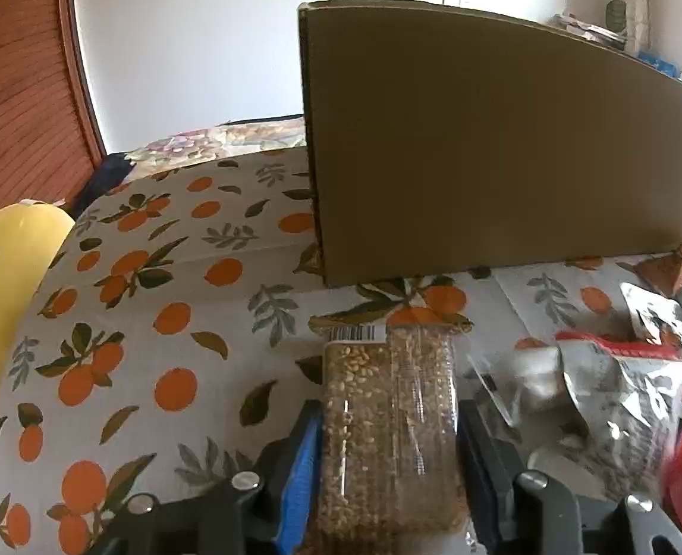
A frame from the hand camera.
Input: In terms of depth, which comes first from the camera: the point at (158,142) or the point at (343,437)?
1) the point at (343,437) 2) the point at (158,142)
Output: 1)
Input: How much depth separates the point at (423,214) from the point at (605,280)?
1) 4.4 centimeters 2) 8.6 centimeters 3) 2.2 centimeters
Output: 3)
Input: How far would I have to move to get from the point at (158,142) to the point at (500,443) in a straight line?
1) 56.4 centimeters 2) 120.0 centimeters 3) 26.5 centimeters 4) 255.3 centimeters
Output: 2)
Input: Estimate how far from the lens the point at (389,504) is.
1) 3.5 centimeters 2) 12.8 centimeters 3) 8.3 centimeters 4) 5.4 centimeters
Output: 3)
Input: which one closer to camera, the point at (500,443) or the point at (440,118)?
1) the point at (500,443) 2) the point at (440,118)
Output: 1)
